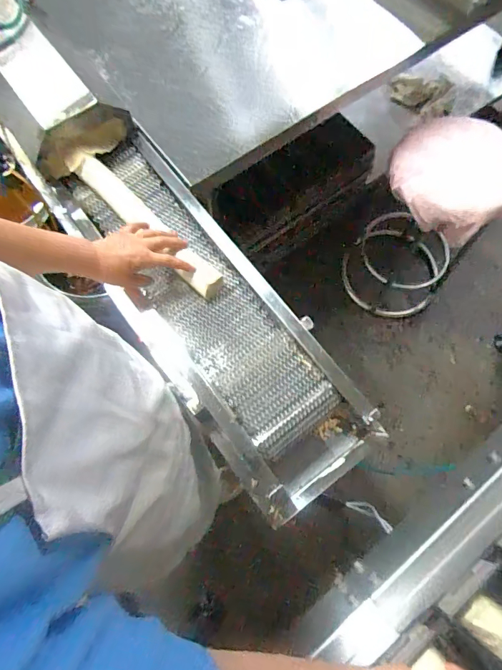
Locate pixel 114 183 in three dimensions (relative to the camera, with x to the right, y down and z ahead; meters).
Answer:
(-0.258, -0.287, 0.770)

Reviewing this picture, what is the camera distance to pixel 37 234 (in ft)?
1.855

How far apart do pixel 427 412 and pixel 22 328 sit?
1.370m

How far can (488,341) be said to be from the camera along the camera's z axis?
1.475m

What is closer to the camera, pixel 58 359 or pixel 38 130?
pixel 58 359

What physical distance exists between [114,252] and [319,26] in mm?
1031

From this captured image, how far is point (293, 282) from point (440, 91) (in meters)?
0.898

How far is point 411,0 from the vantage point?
991 mm

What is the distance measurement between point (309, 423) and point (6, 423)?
0.496m

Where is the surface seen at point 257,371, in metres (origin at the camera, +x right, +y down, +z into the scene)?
(0.011, 0.060, 0.678)

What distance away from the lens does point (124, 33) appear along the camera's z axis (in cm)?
102.5

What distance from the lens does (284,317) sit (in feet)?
2.296

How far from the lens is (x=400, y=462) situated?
4.247 feet

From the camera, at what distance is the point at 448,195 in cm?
100.7

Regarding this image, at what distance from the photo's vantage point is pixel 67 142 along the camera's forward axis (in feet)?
2.435

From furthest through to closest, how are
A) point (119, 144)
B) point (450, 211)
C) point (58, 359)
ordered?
1. point (450, 211)
2. point (119, 144)
3. point (58, 359)

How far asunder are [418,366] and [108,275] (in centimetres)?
118.8

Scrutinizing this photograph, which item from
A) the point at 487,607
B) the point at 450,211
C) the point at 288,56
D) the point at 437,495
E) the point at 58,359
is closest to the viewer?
the point at 58,359

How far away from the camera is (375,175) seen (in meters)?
1.357

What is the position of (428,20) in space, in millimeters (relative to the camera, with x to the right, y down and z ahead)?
(444, -785, 1013)

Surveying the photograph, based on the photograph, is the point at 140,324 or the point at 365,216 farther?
the point at 365,216

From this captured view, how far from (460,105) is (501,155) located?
2.219 feet

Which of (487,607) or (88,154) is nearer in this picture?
(487,607)
